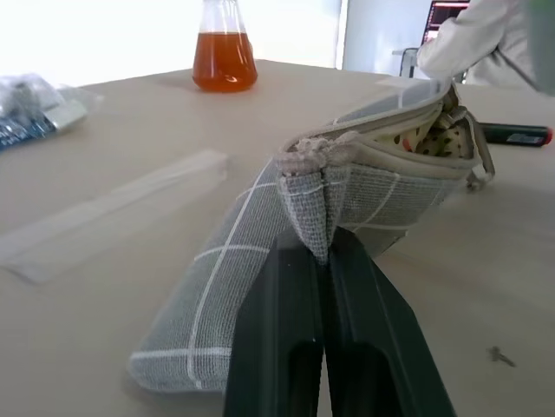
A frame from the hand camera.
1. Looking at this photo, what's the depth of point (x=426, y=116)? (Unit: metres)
0.143 metres
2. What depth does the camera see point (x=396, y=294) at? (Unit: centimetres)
6.8 centimetres
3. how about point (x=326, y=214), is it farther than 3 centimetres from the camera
yes
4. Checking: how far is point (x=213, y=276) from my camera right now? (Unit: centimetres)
10.9 centimetres
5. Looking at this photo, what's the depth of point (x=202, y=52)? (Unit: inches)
22.0 inches
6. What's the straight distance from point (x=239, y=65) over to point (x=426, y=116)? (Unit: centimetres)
48.2 centimetres
